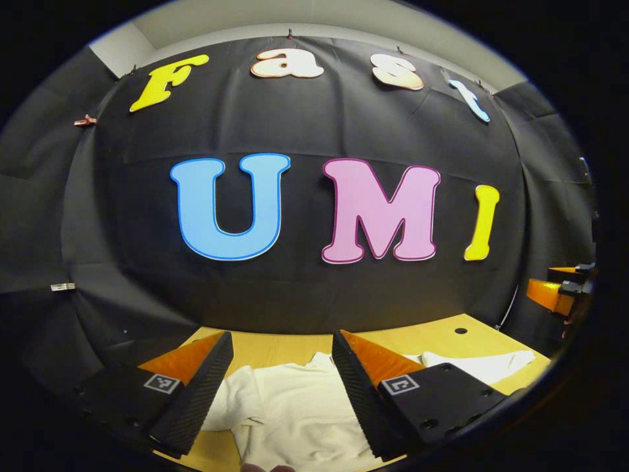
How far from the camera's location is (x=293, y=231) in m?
0.476

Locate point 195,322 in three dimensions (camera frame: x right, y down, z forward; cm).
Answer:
(-33.7, 28.9, 48.9)

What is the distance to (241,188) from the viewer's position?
17.19 inches

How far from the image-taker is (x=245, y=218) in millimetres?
452

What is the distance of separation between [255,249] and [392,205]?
347 mm

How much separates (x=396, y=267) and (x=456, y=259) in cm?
21.8

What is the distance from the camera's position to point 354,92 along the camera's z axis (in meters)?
0.420

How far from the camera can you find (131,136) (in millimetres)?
351

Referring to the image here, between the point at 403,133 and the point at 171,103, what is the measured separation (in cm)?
62.2

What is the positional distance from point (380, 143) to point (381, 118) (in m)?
0.083

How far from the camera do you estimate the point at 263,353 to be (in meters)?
0.436

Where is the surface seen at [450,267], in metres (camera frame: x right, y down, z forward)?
(0.421, 0.102, 0.539)

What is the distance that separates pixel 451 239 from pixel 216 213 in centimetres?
64.0

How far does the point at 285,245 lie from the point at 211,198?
0.215 m

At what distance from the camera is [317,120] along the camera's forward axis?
1.368ft

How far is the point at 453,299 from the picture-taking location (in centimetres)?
56.5

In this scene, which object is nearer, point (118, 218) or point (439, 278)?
point (118, 218)

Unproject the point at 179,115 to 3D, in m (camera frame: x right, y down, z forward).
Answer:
(-0.326, -0.360, 0.368)

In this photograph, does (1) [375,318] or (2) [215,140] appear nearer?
(2) [215,140]

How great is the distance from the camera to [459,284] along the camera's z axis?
0.553 meters
